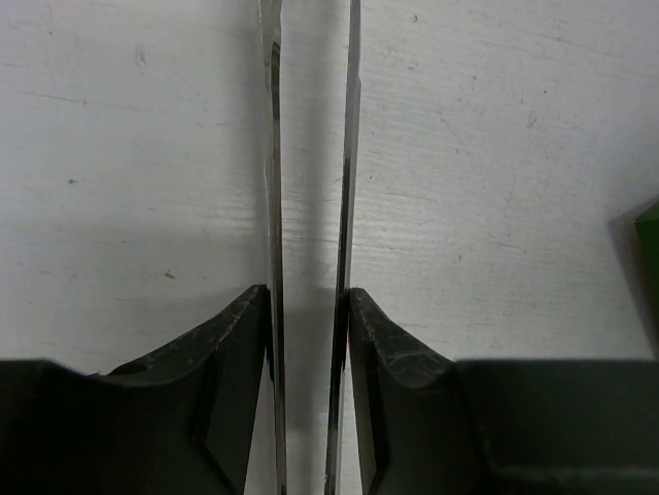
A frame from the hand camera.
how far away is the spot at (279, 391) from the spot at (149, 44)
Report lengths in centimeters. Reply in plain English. Straight-line distance, the spot at (149, 44) to the spot at (279, 391): 14.1 centimetres.
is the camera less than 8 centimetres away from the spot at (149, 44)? no
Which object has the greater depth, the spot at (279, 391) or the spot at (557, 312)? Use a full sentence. Seen from the camera, of the spot at (279, 391) and the spot at (557, 312) the further one is the spot at (557, 312).
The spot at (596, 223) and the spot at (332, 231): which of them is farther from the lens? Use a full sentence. For the spot at (596, 223) versus the spot at (332, 231), the deeper object is the spot at (596, 223).
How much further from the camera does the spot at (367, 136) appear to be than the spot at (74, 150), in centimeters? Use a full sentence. Measured from the camera, the spot at (367, 136) sits behind the spot at (74, 150) by 2.3 centimetres.
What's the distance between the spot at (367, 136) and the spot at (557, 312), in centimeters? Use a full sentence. Taking depth into account, the spot at (367, 136) and the spot at (557, 312) are 12.0 centimetres apart.
